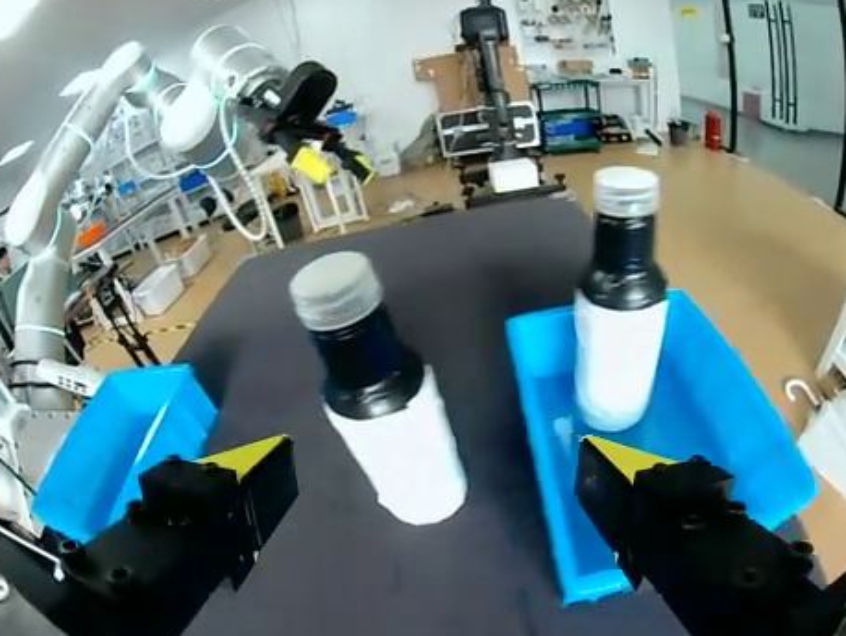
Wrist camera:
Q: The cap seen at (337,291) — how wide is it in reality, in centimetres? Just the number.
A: 4.0
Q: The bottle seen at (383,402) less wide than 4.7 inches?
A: Yes.
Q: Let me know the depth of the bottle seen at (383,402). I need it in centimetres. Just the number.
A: 18.9
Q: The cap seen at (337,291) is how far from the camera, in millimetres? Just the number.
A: 161
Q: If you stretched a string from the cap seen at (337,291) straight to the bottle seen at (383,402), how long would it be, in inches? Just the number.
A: 2.5
